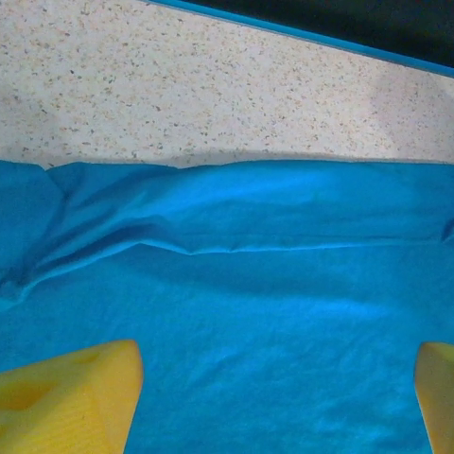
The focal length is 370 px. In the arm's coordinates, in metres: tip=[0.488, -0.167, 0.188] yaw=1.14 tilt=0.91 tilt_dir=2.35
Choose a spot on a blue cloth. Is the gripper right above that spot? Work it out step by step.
Blue cloth: at (278, 288)
Where the gripper would land: (168, 362)
Gap right in the picture ≈ 0.076 m
Gap up in the picture ≈ 0.054 m
Picture right, in the arm's axes = (cos(yaw), sin(yaw)) = (cos(1.14), sin(1.14)) = (0.418, 0.909)
Picture up, in the arm's axes = (-sin(yaw), cos(yaw)) = (-0.909, 0.418)
Move = gap right * picture right + gap up * picture up = 0.076 * (0.418, 0.909) + 0.054 * (-0.909, 0.418) = (-0.017, 0.092) m
Goal = tip + move = (0.488, -0.167) + (-0.017, 0.092) = (0.471, -0.075) m
Length of the move = sqrt((-0.017)^2 + 0.092^2) = 0.094 m
Lined up (within 0.02 m)? 0.094 >= 0.02, so no
